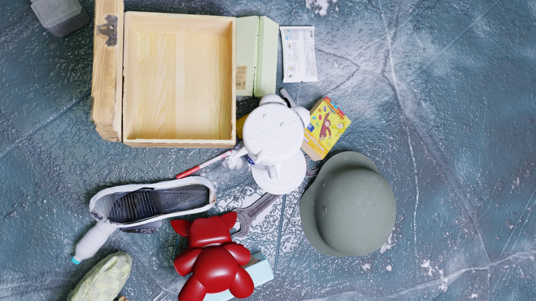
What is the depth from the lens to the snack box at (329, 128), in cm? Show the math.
Edges: (338, 107), (304, 151)
Real size parallel to the image plane ≈ 13.4 cm
Apparent size = √((338 - 304)² + (151 - 107)²) = 56 px
Focal length ≈ 380 px
Distance = focal length × real size / apparent size = 380 × 13.4 / 56 = 90.9 cm
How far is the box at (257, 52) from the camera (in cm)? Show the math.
Edges: (257, 16), (256, 97)
Real size parallel to the image plane ≈ 19.1 cm
Apparent size = √((257 - 256)² + (97 - 16)²) = 81 px
Distance = focal length × real size / apparent size = 380 × 19.1 / 81 = 89.6 cm
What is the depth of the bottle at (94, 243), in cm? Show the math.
Edges: (108, 224), (74, 263)
Real size parallel to the image plane ≈ 11.2 cm
Apparent size = √((108 - 74)² + (263 - 224)²) = 52 px
Distance = focal length × real size / apparent size = 380 × 11.2 / 52 = 81.8 cm
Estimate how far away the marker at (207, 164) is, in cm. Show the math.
Edges: (176, 178), (233, 151)
Real size parallel to the image plane ≈ 14.7 cm
Apparent size = √((233 - 176)² + (178 - 151)²) = 63 px
Distance = focal length × real size / apparent size = 380 × 14.7 / 63 = 88.7 cm
